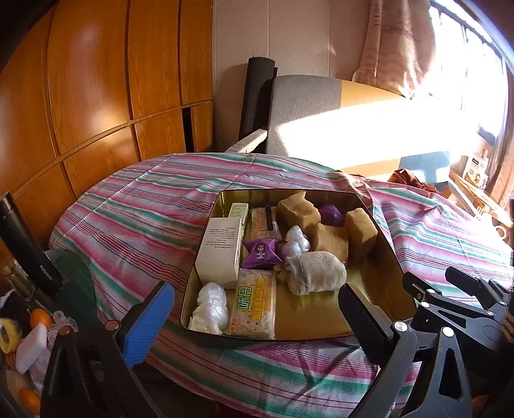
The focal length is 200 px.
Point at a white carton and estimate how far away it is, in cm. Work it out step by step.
Position in the image: (220, 252)
Endpoints: (199, 249), (240, 253)
Span in the image = sqrt((240 - 199)^2 + (253 - 249)^2) = 41 px
True span ≈ 5.4 cm
Depth = focal length * true span / span in the image = 200 * 5.4 / 41 = 26.3 cm
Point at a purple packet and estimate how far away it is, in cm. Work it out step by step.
Position in the image: (260, 254)
Endpoints: (261, 268), (262, 238)
Span in the image = sqrt((262 - 261)^2 + (268 - 238)^2) = 30 px
True span ≈ 4.3 cm
Depth = focal length * true span / span in the image = 200 * 4.3 / 30 = 28.7 cm
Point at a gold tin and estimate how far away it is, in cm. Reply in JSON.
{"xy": [390, 254], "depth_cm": 24.3}
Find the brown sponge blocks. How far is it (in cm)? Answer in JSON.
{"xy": [331, 238], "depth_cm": 29.3}
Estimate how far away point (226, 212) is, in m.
0.388
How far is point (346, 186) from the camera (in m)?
0.470
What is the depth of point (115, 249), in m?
0.315
